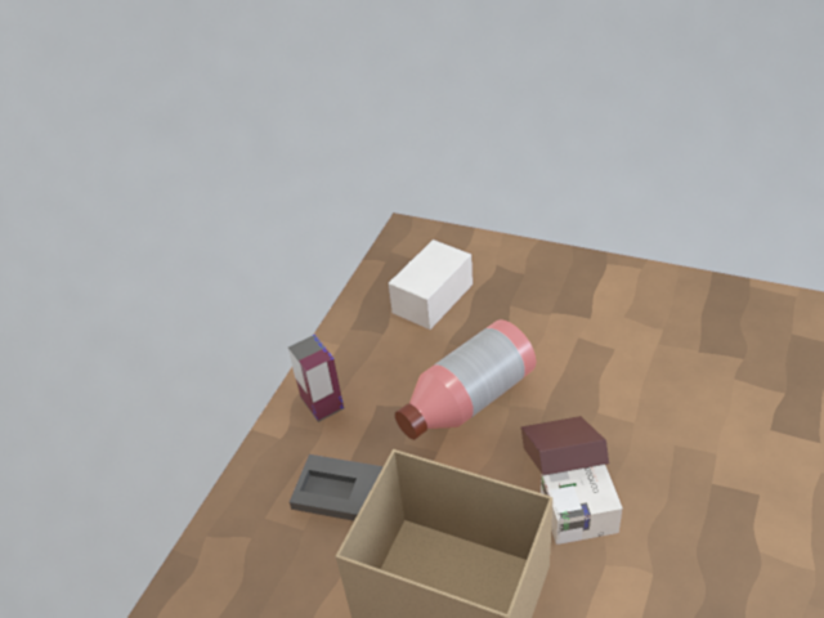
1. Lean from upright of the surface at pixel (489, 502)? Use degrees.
0
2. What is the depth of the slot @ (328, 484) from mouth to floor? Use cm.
0.9
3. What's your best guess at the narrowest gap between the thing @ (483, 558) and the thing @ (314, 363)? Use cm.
13.5
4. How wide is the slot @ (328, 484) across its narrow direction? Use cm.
2.3
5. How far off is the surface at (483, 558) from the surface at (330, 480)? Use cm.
15.3
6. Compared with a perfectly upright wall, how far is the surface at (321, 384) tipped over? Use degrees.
0
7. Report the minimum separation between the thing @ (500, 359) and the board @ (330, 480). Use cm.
3.6
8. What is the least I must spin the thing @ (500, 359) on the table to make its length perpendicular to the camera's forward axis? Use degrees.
41
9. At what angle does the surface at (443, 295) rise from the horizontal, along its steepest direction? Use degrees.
90
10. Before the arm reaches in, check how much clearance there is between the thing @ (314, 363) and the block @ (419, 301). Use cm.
11.5
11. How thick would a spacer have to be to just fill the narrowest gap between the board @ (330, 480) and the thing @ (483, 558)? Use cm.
2.7
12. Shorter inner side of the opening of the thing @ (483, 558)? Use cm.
9.5
